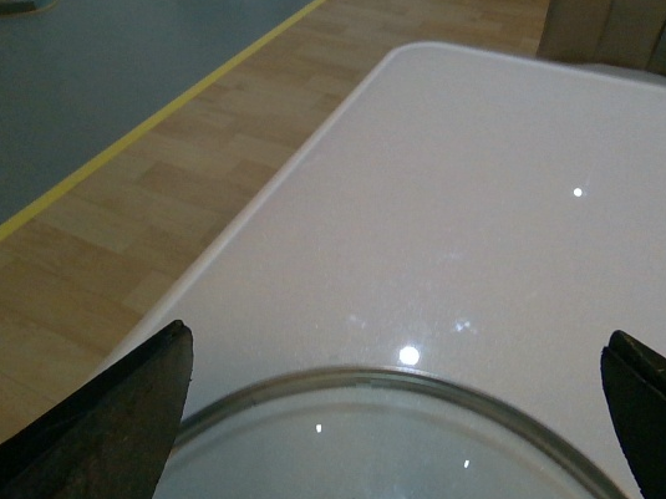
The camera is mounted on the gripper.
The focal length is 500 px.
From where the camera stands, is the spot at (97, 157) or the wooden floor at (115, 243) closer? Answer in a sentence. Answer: The nearer to the camera, of the spot at (97, 157) and the wooden floor at (115, 243), is the wooden floor at (115, 243).
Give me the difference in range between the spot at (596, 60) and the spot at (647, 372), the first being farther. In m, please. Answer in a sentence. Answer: Measured from the camera, the spot at (596, 60) sits behind the spot at (647, 372) by 1.0 m.
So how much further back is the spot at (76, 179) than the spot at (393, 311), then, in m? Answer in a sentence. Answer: The range offset of the spot at (76, 179) beyond the spot at (393, 311) is 1.4 m.
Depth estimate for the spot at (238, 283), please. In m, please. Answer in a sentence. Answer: The distance from the camera to the spot at (238, 283) is 0.3 m.
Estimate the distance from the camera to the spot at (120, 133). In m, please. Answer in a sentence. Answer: Along the camera's viewing axis, the spot at (120, 133) is 1.8 m out.
